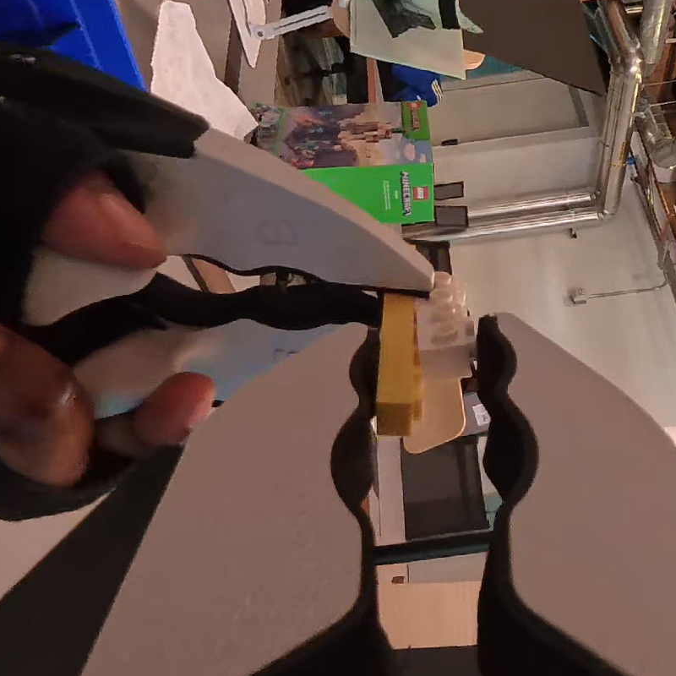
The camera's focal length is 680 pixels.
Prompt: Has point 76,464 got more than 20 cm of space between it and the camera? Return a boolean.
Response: false

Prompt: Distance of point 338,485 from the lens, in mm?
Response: 88

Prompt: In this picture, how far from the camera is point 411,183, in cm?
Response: 92.3

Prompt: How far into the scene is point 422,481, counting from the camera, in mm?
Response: 3013

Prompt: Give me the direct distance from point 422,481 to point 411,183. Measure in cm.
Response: 228.2

